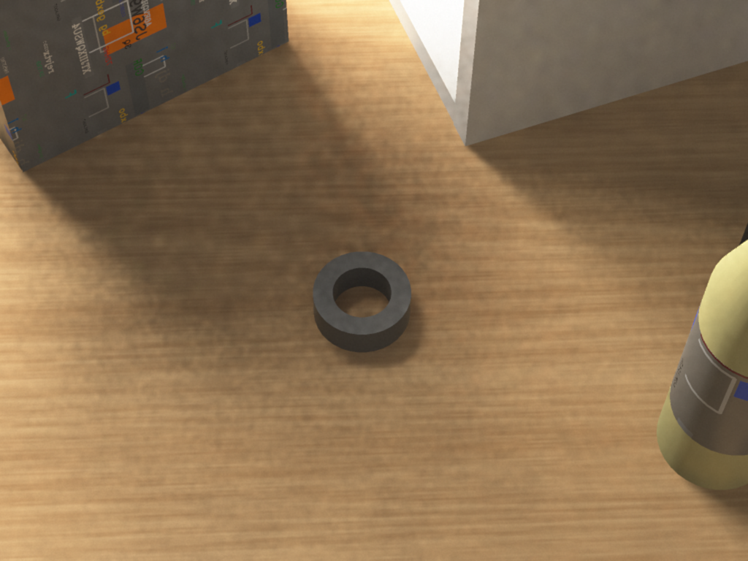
> how far away is the surface at 1,63 from the surface at 2,226
0.103 m
> Tell me if the surface at 691,375 is nearer to the camera than 0.9 m.
yes
> Distance of the surface at 2,226 from the lens?
0.846 m
> depth of the surface at 472,523
0.749 m
> I need the depth offset of the surface at 244,216 relative to the surface at 709,444, please.
0.127 m
> I'd like the distance from the camera to the surface at 333,442.
0.773 m
> The surface at 1,63 is how far from the camera?
0.791 m
